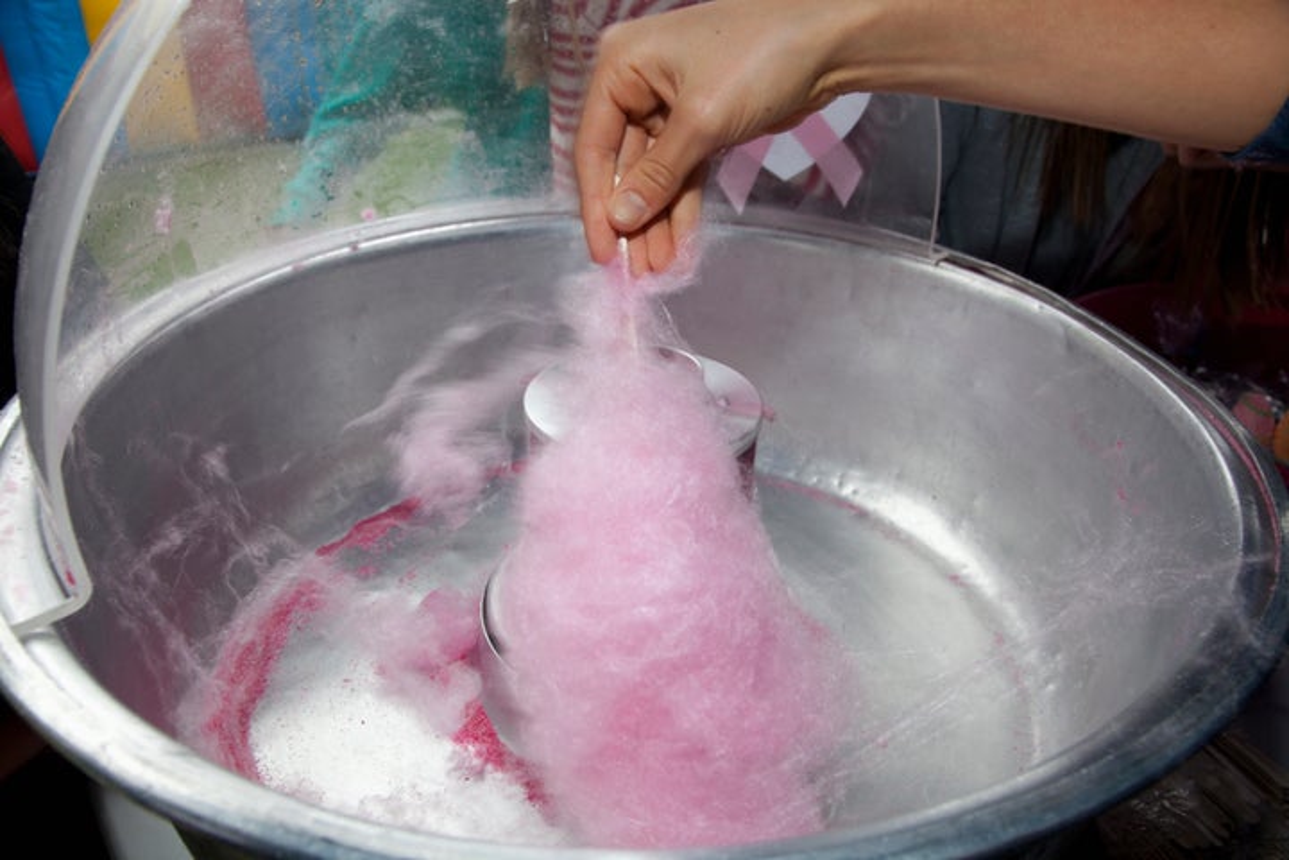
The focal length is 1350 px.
How broad is the pink cotton candy?
=> Around 14.3 centimetres.
Camera distance of the pink cotton candy?
=> Around 65.3 centimetres.
